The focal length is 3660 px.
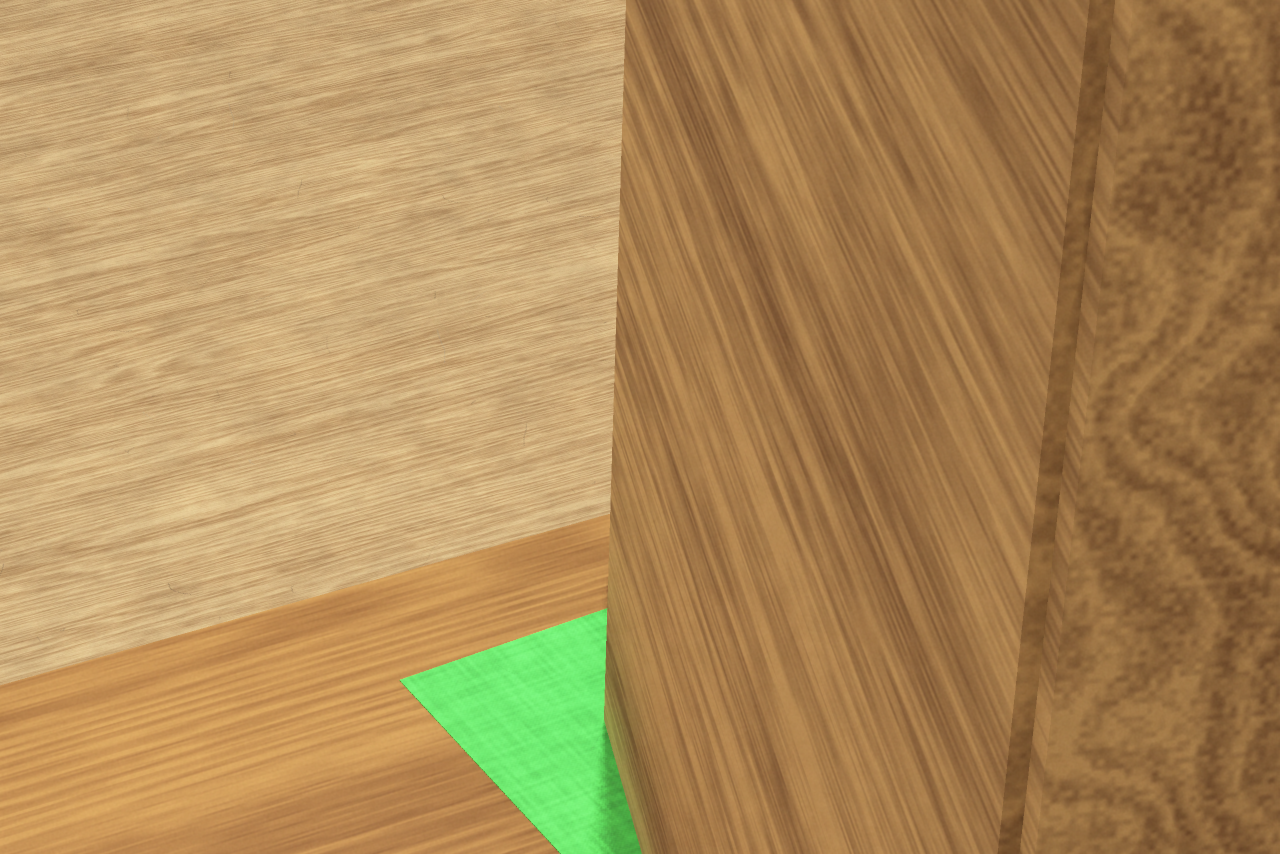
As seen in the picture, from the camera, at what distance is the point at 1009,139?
0.522 m

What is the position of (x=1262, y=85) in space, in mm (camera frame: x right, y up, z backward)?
(82, 45, -483)

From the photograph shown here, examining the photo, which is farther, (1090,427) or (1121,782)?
(1121,782)

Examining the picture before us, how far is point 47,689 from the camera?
942mm

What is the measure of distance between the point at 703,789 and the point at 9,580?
159.7 cm

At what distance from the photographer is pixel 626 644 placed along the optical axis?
894 millimetres

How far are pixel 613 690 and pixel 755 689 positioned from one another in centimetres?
18.5

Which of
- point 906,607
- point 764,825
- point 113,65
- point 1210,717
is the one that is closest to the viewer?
point 1210,717

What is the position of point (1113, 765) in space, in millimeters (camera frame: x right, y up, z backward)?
(70, -50, -543)

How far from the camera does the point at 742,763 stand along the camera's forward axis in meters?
0.757

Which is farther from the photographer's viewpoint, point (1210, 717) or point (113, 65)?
point (113, 65)

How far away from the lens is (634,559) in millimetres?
872

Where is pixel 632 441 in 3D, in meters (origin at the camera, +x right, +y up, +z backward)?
(-0.002, -0.003, -0.863)

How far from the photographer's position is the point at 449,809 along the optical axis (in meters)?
0.907

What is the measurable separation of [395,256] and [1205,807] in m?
2.173

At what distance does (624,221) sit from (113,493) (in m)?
1.620

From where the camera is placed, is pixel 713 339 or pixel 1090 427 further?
pixel 713 339

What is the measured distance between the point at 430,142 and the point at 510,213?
0.126m

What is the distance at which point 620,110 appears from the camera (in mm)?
2901

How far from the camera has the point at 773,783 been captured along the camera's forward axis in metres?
0.726

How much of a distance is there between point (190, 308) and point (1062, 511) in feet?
7.038

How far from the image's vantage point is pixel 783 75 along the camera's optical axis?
66.8 centimetres

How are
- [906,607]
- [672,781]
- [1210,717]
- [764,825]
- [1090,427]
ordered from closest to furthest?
[1090,427] → [1210,717] → [906,607] → [764,825] → [672,781]
